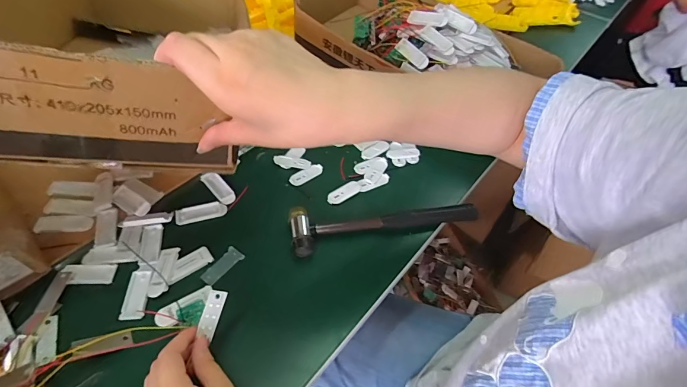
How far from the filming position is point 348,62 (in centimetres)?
58.9

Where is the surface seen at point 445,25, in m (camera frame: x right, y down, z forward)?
(0.149, -0.244, 0.531)

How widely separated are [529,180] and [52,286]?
1.572ft

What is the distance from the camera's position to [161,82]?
23.6 centimetres

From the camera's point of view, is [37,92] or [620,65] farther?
[620,65]

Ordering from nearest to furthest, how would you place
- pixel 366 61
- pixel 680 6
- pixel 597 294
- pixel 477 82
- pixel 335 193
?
pixel 597 294 → pixel 477 82 → pixel 335 193 → pixel 366 61 → pixel 680 6

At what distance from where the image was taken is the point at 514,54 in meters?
0.57

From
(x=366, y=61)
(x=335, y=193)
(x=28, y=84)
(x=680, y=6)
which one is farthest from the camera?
(x=680, y=6)

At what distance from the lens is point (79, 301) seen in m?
0.37

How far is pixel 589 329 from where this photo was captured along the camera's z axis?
218 millimetres

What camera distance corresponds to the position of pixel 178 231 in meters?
0.43

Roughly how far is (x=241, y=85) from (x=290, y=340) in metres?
0.33

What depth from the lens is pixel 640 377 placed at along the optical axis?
196 mm

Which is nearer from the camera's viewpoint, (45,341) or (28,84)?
(28,84)

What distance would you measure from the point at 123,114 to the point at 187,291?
0.689ft

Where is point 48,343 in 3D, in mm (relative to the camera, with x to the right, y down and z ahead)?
(-275, 141, 341)

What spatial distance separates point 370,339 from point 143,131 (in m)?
0.37

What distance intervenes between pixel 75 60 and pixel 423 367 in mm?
485

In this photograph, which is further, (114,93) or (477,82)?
(477,82)

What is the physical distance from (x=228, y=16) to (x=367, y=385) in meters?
0.59

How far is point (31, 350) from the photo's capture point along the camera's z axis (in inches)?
13.10

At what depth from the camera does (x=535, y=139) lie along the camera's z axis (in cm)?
30.7

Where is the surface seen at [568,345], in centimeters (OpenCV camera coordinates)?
(13.9, 9.4, 22.5)
